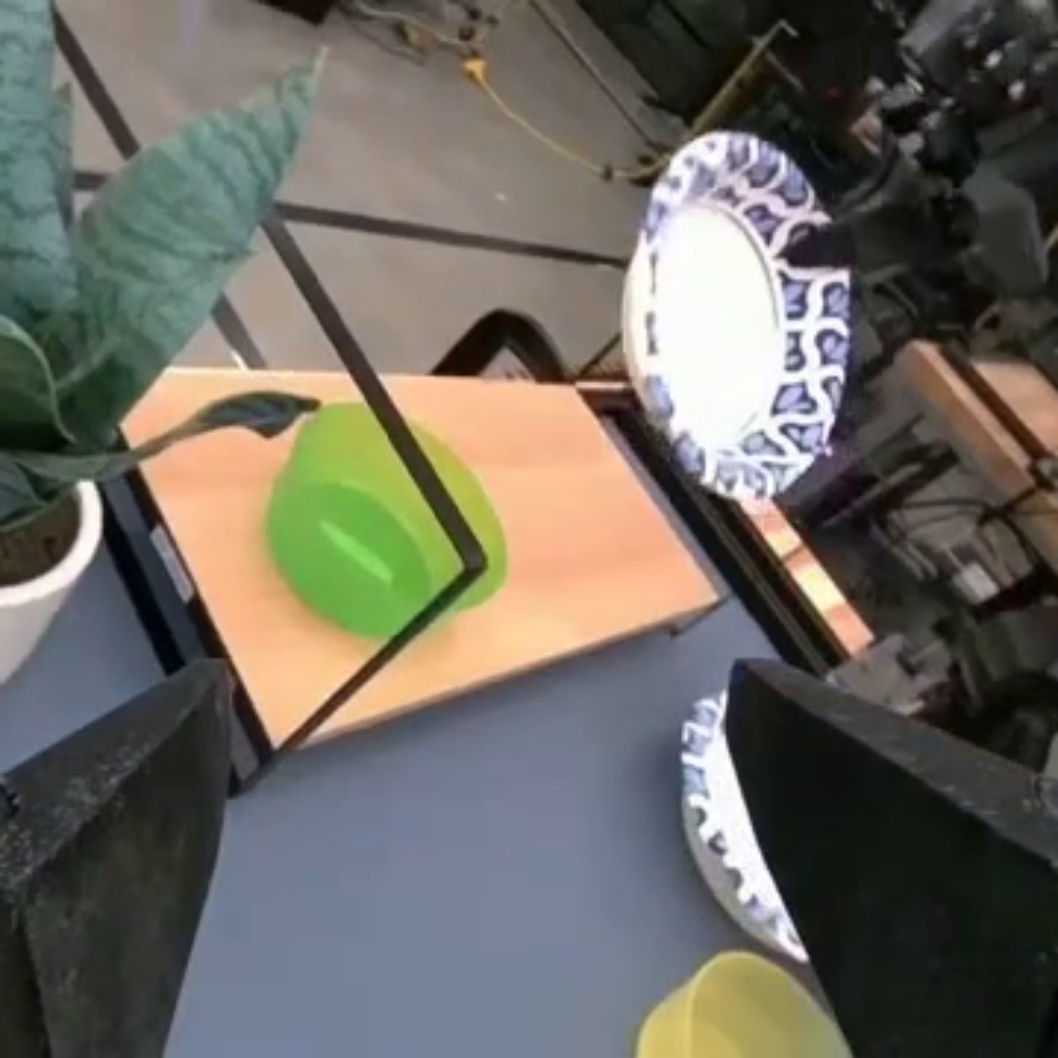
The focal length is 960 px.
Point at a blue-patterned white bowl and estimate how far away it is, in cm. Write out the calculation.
Position in the image: (736, 321)
Opposite edges: (737, 133), (737, 498)
Size in the image = 498 − 133 = 365 px
Physical size ≈ 19.6 cm
Depth = focal length × physical size ÷ size in the image = 960 × 19.6 ÷ 365 = 51.6 cm
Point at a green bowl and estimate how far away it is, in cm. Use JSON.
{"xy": [365, 556], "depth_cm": 40.8}
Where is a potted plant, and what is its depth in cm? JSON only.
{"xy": [24, 371], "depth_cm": 24.1}
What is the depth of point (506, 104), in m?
4.655
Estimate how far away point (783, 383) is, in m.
0.543
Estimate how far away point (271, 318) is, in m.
2.385
